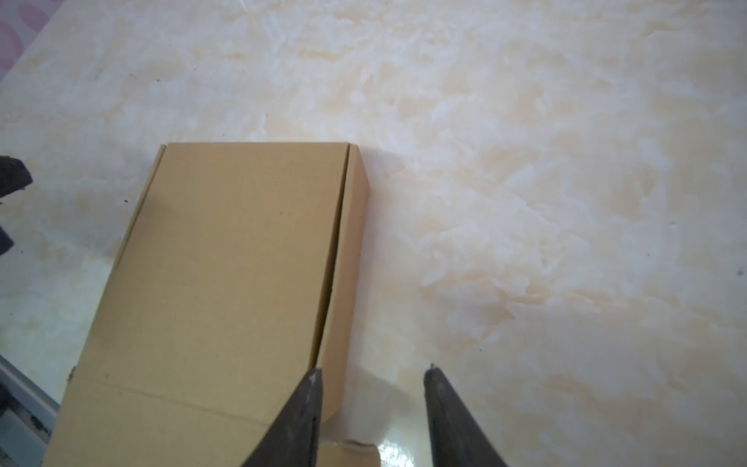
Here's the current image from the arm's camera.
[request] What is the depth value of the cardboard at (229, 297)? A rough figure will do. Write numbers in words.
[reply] six inches
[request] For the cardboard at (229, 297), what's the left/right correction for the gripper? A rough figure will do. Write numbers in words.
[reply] left by three inches
